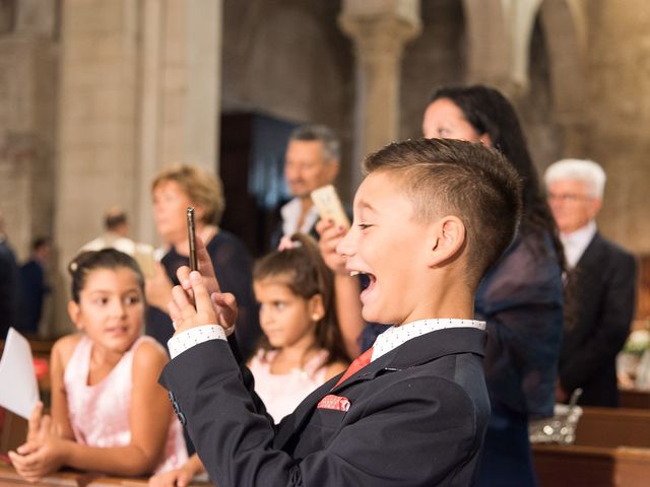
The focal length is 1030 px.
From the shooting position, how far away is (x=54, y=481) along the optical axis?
2613mm

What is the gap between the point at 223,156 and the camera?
1427 cm

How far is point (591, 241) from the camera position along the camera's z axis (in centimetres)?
461

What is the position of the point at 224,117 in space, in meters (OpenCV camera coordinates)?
(-1.40, -1.77, 14.37)

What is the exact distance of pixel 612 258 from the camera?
450cm

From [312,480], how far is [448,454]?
0.20m

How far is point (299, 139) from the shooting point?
4637 mm

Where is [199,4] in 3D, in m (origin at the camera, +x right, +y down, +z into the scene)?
(-0.94, -1.79, 7.68)

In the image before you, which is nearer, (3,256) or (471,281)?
(471,281)

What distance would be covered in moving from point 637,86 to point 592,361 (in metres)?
13.3

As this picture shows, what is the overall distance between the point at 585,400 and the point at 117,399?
8.08 feet

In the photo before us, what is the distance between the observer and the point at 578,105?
17.4 m

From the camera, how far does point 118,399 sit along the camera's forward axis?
3.10 metres

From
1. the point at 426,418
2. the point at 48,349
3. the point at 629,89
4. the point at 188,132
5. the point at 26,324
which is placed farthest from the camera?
the point at 629,89

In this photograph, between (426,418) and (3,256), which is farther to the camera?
(3,256)

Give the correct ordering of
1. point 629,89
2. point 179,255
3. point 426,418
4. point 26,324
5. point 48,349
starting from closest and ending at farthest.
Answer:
point 426,418 → point 179,255 → point 48,349 → point 26,324 → point 629,89

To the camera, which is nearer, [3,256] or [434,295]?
[434,295]

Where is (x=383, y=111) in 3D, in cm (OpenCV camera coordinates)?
(73, -165, 1279)

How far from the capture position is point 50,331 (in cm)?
1118

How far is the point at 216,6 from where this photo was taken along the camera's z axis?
7.84 metres

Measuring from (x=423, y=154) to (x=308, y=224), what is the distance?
2.62 m

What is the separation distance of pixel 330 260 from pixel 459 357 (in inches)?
54.9

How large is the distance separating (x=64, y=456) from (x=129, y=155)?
5.26 meters
